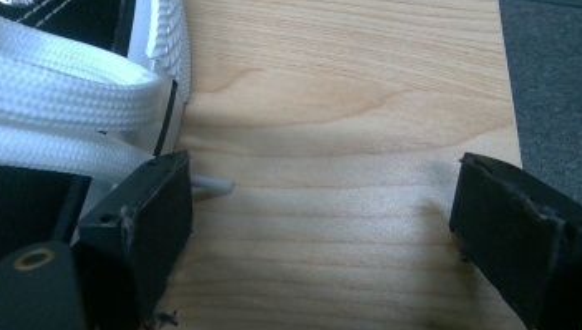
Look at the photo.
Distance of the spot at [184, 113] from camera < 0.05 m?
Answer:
nope
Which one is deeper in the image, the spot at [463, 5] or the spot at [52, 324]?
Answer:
spot at [463, 5]
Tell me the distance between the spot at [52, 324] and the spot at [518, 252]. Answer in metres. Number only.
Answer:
0.077
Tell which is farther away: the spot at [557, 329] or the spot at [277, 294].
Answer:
spot at [277, 294]
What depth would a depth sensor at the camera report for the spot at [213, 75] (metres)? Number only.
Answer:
0.130
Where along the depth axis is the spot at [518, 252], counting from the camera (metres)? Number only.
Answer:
0.069
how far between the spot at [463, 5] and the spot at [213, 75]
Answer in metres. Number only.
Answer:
0.106
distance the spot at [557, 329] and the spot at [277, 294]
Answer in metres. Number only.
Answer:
0.061
